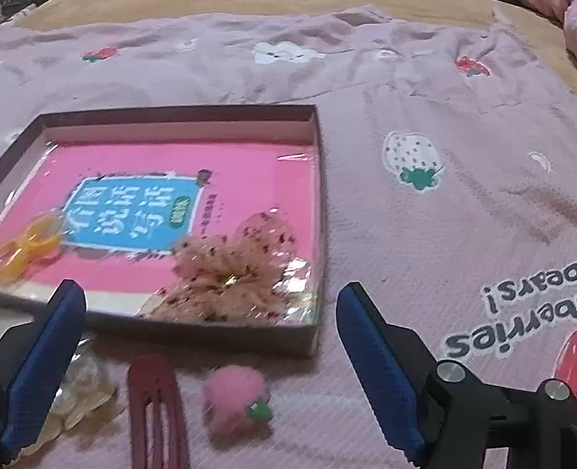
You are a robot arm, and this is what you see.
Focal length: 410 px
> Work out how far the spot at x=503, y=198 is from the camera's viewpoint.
0.318 meters
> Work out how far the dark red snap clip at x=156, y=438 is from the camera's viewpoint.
0.202 meters
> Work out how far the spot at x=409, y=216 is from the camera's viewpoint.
0.312 meters
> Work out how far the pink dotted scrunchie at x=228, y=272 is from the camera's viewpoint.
0.262 meters
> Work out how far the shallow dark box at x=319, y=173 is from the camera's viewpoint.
0.317 meters
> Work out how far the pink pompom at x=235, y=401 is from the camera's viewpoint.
0.195 meters
